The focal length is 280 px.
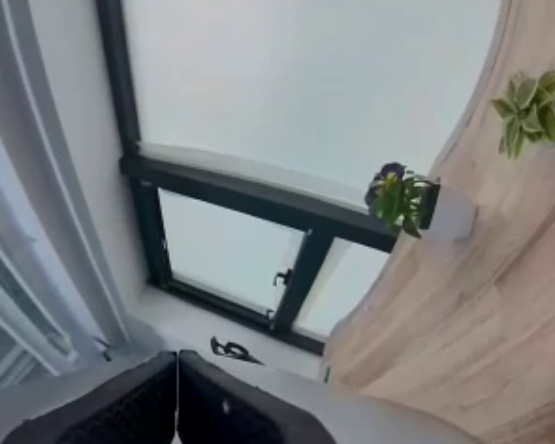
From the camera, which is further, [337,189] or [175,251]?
[175,251]

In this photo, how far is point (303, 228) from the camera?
1.081 metres

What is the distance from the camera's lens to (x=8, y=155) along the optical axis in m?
0.707

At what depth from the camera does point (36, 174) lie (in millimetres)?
869

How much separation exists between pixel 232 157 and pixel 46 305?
1.180 metres

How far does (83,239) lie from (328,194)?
114.5cm

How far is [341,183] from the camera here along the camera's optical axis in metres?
1.054

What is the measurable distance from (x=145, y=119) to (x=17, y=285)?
106.4cm

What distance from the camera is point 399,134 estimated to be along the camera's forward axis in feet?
2.913

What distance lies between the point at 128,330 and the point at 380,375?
1902 millimetres

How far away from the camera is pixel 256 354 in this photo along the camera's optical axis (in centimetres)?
154.5

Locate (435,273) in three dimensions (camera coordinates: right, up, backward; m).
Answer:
(0.260, -0.082, -0.467)

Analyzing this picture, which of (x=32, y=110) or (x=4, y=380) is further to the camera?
(x=4, y=380)

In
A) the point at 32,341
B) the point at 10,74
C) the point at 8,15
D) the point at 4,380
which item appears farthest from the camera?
the point at 4,380

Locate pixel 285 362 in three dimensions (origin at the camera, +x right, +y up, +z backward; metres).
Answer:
(0.072, -0.777, -1.546)

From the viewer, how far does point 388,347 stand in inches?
21.01

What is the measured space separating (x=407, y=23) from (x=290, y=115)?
43.6 centimetres

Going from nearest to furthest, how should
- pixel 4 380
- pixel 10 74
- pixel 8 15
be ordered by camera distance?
pixel 8 15, pixel 10 74, pixel 4 380

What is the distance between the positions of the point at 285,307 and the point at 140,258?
87.5 centimetres

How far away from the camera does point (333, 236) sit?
1.063 meters

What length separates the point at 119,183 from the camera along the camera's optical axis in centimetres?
113.9

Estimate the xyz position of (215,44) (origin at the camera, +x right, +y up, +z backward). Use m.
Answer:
(-0.166, 0.568, -0.807)

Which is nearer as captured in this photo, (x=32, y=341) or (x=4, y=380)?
(x=32, y=341)
